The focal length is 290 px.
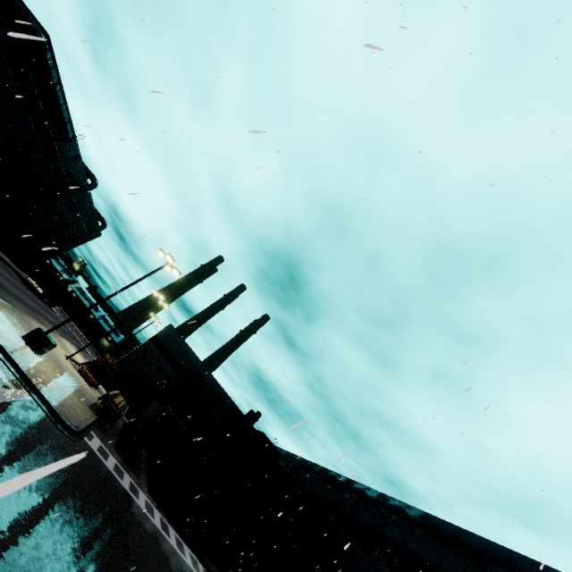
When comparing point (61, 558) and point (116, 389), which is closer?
point (61, 558)

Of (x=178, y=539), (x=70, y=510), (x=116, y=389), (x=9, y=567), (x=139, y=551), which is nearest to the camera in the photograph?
(x=9, y=567)

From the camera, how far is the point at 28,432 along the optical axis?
1003 cm

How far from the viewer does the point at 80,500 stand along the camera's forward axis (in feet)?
32.2

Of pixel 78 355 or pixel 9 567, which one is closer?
pixel 9 567

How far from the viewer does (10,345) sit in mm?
14227

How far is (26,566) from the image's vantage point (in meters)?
5.79

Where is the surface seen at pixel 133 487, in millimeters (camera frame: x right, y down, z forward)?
(-8933, 11815, 16766)

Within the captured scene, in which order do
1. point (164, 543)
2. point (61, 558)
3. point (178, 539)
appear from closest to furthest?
point (61, 558) → point (164, 543) → point (178, 539)

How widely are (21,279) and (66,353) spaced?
91.0 ft

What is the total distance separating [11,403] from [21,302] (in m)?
25.4

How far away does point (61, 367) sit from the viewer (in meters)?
21.5

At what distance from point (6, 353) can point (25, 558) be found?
1057 centimetres

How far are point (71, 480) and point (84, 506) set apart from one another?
1.12 m

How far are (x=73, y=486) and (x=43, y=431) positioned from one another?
2.68 meters

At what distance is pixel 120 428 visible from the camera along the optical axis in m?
27.2

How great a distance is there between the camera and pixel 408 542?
17531mm

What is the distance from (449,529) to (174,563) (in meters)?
15.0

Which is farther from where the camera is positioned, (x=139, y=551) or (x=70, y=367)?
(x=70, y=367)

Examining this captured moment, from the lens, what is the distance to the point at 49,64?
88.9 feet

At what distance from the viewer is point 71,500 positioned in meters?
9.23

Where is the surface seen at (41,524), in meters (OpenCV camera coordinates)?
(-6.09, 5.94, 7.13)

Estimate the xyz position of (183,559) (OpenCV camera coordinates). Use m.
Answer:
(-5.47, 14.65, 15.30)
